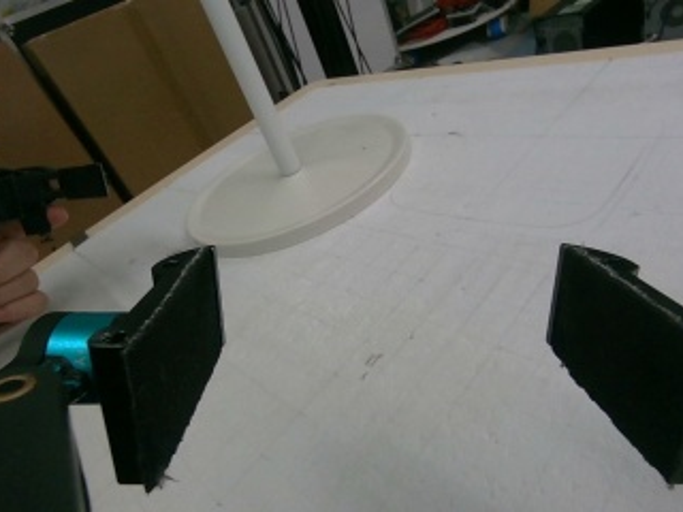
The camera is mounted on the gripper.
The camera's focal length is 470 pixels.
Need depth of the spot at pixel column 639, row 188 from the camera. 24.6 cm.
Could you estimate how far the spot at pixel column 77, row 348 is from the camera? 7.2 cm.
Depth reading at the spot at pixel column 67, row 154? 168.4 cm.
